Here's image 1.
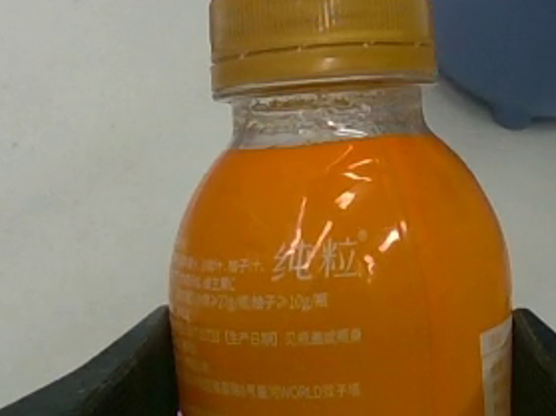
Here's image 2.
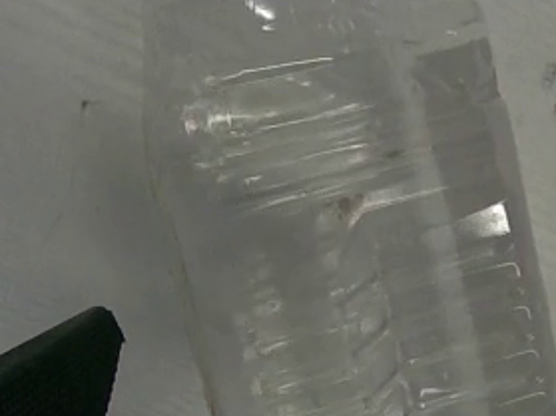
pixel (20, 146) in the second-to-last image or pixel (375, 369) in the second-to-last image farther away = pixel (20, 146) in the second-to-last image
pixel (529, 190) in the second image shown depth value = 0.239 m
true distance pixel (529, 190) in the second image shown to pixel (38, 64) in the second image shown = 0.147 m
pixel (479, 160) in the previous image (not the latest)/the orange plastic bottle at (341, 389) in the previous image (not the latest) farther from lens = pixel (479, 160) in the previous image (not the latest)
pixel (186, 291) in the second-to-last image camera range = 0.128 m
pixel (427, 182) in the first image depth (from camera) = 0.122 m
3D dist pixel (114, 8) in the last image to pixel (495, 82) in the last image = 0.112 m
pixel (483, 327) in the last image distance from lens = 0.163 m
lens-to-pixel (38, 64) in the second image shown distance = 0.217 m
